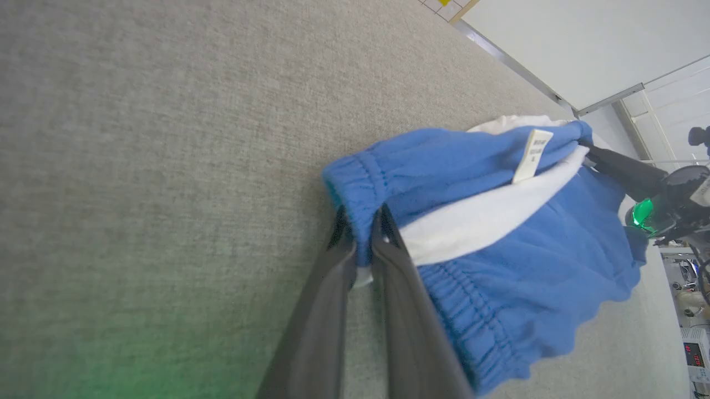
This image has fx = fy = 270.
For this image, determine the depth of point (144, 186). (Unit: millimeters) roughly 79 millimeters
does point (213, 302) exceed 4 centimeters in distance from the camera yes
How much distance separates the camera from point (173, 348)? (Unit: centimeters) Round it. roughly 7 centimeters
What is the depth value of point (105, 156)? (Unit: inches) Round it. roughly 3 inches
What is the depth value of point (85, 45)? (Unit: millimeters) roughly 79 millimeters
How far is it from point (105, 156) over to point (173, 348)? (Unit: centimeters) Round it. roughly 6 centimeters
